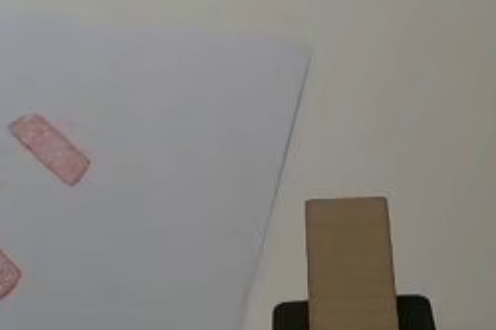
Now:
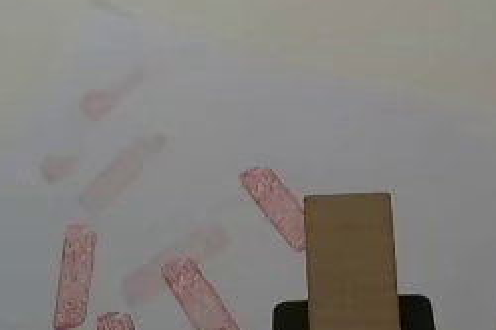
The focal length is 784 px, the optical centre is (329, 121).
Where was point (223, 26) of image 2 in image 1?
out of view
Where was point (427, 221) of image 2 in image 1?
[196, 136]
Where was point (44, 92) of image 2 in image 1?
out of view
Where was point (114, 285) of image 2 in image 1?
out of view
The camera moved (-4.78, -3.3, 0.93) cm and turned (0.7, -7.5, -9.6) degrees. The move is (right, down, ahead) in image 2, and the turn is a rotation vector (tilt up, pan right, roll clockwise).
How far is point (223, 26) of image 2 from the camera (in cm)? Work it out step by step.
In image 1: out of view, so can't triangulate
Estimated depth ≈ 34.5 cm
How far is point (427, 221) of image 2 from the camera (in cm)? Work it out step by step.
In image 1: (196, 136)
Lens distortion: small
With the camera's turn undone = (196, 136) rotated by (-0.7, 7.5, 9.6) degrees = (298, 132)
Shift in x = 298 - 427 = -129 px
Pixels from centre = 298 - 329 = -31 px
Depth = (focal length × move right - pixels from centre × move ahead) / shift = (784 × (-4.78) - (-31) × 0.93) / (-129) = (-3747.52 - (-28.83)) / (-129) = -3718.69 / (-129) = 28.8 cm
